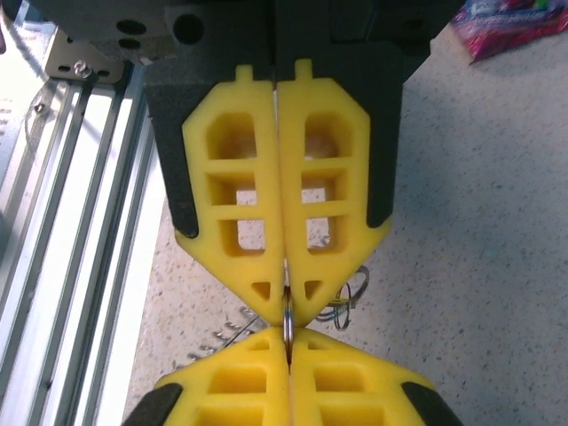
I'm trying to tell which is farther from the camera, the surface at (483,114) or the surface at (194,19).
surface at (483,114)
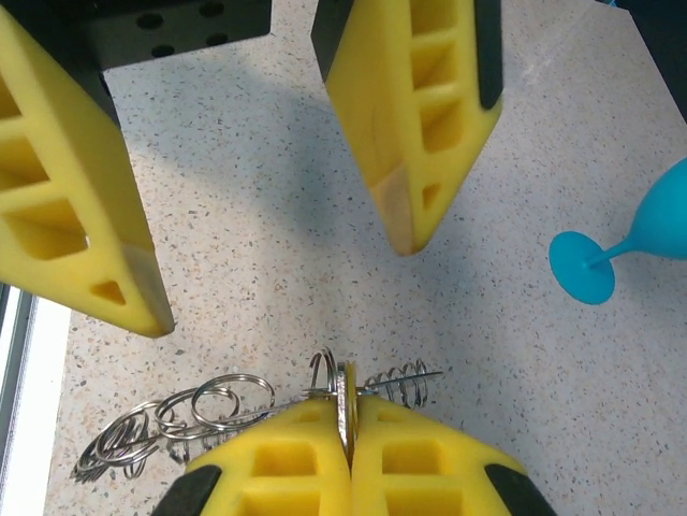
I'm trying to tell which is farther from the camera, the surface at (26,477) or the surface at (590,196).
surface at (590,196)
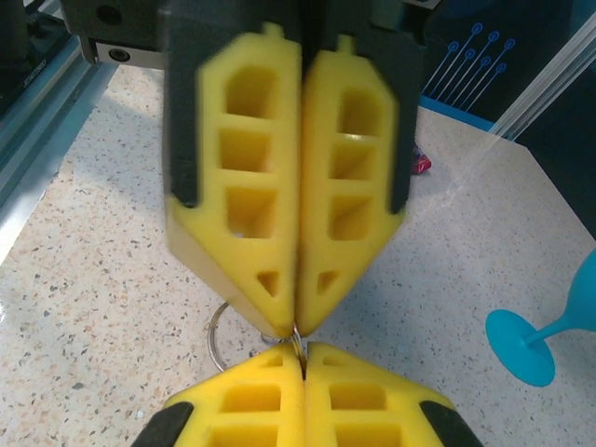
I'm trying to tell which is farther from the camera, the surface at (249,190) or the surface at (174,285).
surface at (174,285)
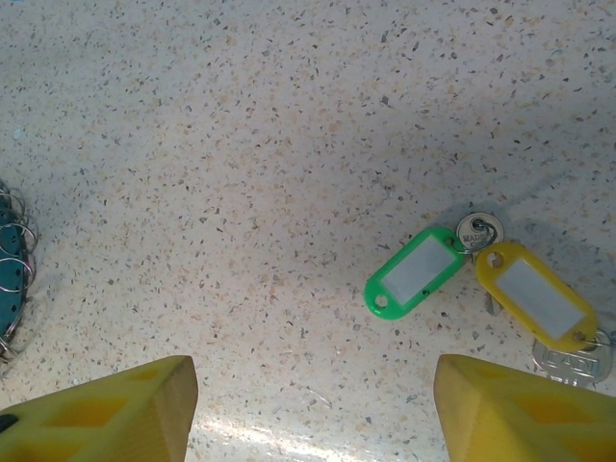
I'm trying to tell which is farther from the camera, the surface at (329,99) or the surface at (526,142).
surface at (329,99)
